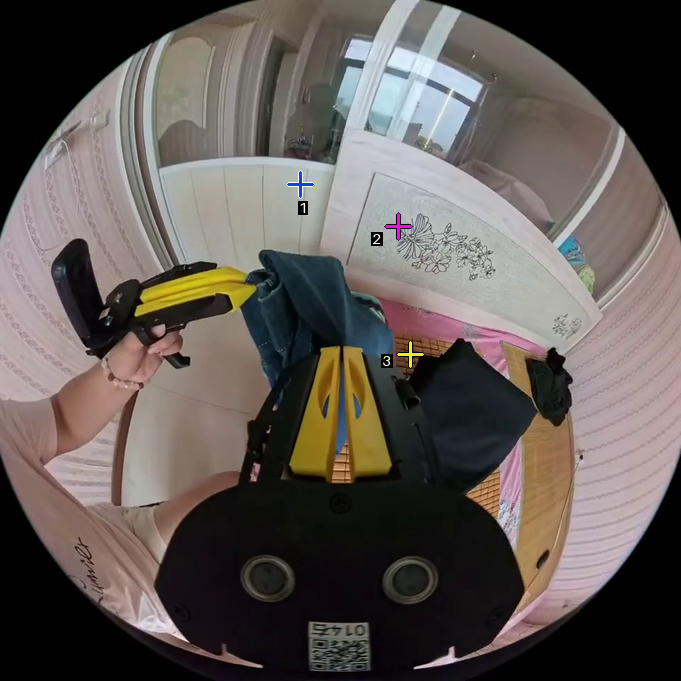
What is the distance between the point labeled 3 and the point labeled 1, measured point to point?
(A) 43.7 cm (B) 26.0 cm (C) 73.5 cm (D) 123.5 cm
C
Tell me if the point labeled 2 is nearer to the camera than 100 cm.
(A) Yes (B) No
A
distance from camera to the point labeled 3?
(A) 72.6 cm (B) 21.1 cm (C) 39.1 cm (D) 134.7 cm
A
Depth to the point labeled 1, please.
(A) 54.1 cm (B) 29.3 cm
A
